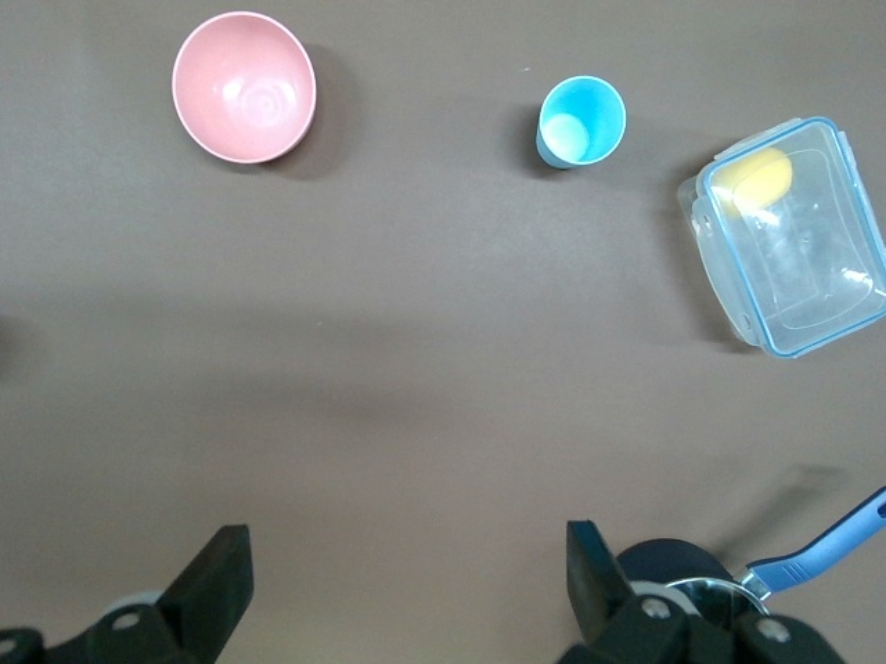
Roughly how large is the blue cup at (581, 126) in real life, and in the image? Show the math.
Real size ≈ 8.3 cm
Edge pixels: (581, 76), (581, 165)
Apparent size = 165 - 76 = 89 px
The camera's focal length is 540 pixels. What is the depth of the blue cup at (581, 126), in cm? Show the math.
Distance from the camera = focal length · real size / apparent size = 540 · 8.3 / 89 = 50.4 cm
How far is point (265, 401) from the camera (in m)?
0.59
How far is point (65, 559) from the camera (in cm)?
61.3
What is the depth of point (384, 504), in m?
0.60
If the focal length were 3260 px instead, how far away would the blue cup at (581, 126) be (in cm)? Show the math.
Distance from the camera = focal length · real size / apparent size = 3260 · 8.3 / 89 = 304.0 cm
